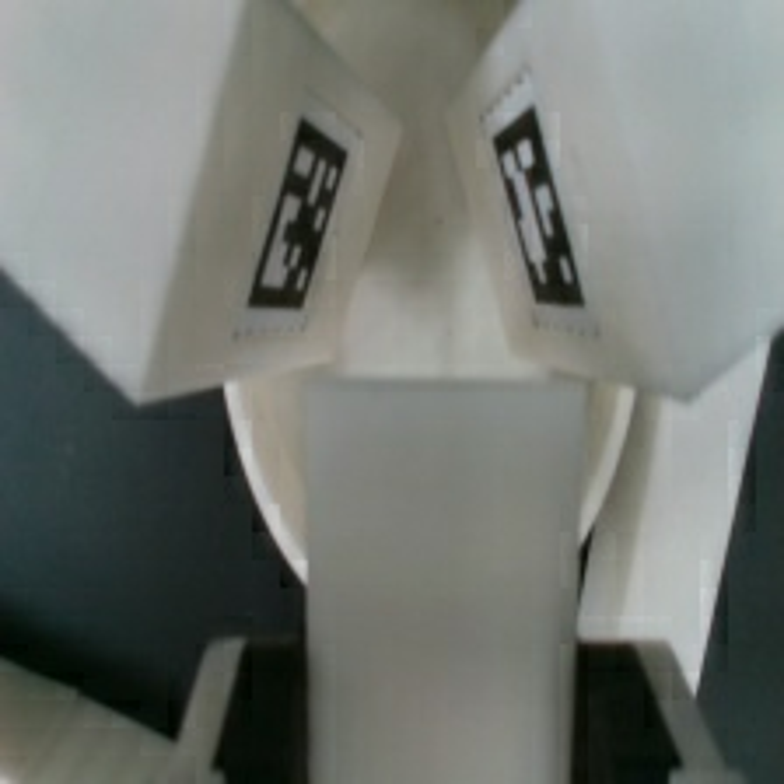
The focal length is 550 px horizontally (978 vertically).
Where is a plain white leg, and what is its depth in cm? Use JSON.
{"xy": [439, 491], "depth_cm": 7.4}
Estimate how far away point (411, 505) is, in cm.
7.5
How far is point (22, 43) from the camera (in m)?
0.071
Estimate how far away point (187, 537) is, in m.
0.176
